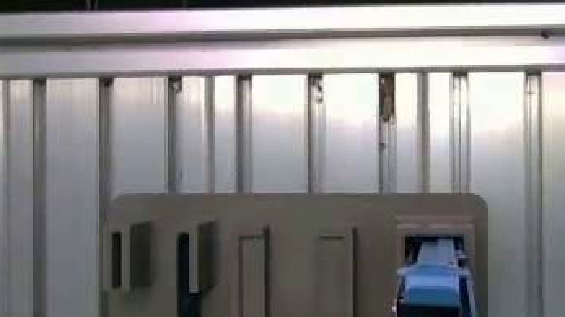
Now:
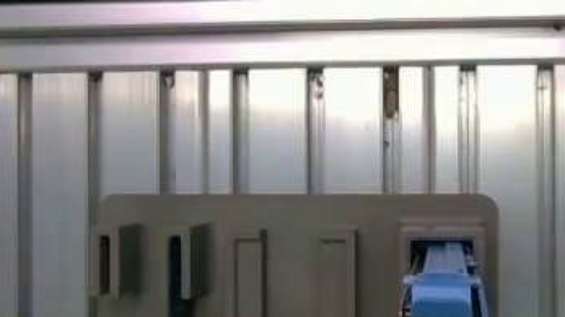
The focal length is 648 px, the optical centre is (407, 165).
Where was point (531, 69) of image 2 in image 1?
[520, 75]
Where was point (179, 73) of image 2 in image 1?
[186, 79]
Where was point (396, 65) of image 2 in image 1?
[392, 72]
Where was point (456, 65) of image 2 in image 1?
[449, 72]
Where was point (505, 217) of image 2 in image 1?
[494, 215]
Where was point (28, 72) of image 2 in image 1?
[42, 77]
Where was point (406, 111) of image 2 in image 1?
[401, 115]
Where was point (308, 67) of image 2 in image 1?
[309, 73]
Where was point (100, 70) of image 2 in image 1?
[111, 76]
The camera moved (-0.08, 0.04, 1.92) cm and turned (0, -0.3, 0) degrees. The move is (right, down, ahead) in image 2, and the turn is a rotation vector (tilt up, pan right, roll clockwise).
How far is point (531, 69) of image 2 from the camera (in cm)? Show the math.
Same point in image 1: (520, 75)
Lens distortion: small
Without the rotation = (520, 75) rotated by (0, 0.3, 0) degrees = (523, 75)
Disparity in x = 523 - 531 = -8 px, too small to triangulate
Depth by eye ≈ 33.3 cm
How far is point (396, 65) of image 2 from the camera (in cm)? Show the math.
Same point in image 1: (392, 72)
Lens distortion: small
Without the rotation = (392, 72) rotated by (0, 0.3, 0) degrees = (395, 72)
Disparity in y = 72 - 65 = 7 px, too small to triangulate
Depth by eye ≈ 33.8 cm
